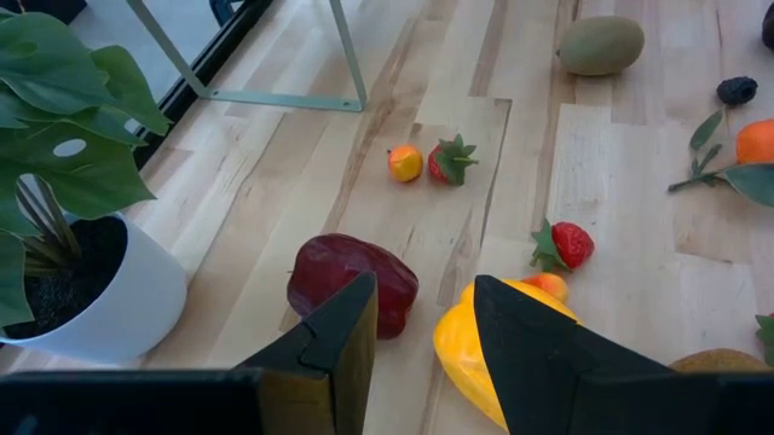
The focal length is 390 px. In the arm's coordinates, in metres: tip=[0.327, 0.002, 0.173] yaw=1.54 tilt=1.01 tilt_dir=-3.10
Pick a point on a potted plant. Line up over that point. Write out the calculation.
Potted plant: at (73, 278)
Spot straight below the gripper: (439, 414)
Error right in the picture ≈ -0.225 m
Error up in the picture ≈ 0.069 m
Picture right, in the arm's axes = (cos(yaw), sin(yaw)) = (cos(1.54), sin(1.54)) = (0.031, 1.000)
Picture up, in the arm's axes = (-sin(yaw), cos(yaw)) = (-1.000, 0.031)
Move = error right × picture right + error up × picture up = -0.225 × (0.031, 1.000) + 0.069 × (-1.000, 0.031) = (-0.076, -0.223) m
Goal = tip + move = (0.327, 0.002) + (-0.076, -0.223) = (0.251, -0.221) m
Distance to move = √((-0.076)² + (-0.223)²) = 0.236 m
Lined up to begin with (within 0.02 m)? 0.236 ≥ 0.02, so no
